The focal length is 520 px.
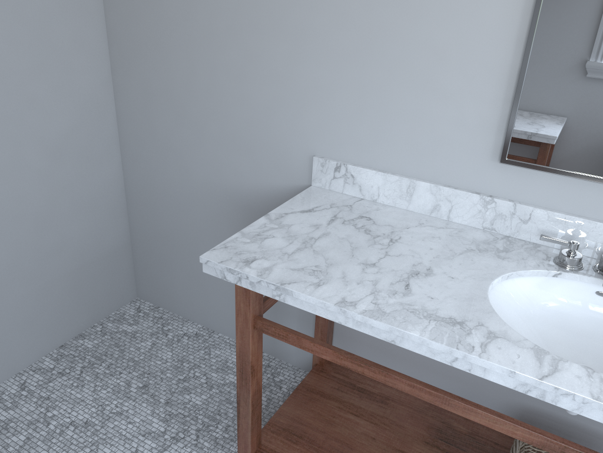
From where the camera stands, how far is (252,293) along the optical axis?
1.41 m

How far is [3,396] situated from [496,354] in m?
1.91

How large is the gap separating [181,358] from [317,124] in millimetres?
1222

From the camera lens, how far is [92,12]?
2.06 meters

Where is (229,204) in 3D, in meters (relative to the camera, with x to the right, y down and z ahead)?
(-0.29, -0.09, 2.15)

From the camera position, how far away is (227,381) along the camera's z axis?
2.20 metres

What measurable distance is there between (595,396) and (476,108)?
845mm

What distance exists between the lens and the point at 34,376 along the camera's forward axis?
7.15ft

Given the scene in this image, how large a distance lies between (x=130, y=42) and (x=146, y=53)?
9cm

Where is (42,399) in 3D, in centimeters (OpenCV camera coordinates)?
(-103, 69, 207)

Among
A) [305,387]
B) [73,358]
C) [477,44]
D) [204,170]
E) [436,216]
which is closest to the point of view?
[477,44]

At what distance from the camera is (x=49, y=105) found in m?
2.00

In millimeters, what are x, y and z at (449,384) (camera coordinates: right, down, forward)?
(544, 583, 1925)

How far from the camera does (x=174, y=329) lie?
8.20 ft

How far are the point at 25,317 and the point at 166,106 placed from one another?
1044 mm

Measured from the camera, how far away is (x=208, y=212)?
2.22m

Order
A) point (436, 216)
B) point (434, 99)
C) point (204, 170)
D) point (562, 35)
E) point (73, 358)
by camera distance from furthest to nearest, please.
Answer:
point (73, 358), point (204, 170), point (436, 216), point (434, 99), point (562, 35)

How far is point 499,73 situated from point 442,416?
118 cm

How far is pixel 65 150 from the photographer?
2116 millimetres

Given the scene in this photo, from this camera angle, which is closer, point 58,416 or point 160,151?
point 58,416

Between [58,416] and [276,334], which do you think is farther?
[58,416]

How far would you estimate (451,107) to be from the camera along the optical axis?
5.09 ft
